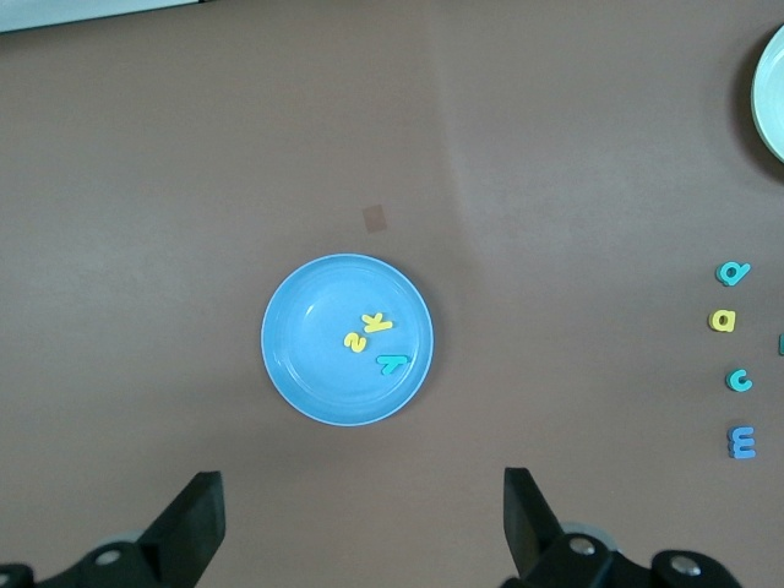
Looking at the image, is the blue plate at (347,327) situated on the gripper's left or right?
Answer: Left
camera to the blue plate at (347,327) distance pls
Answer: 56.0 cm
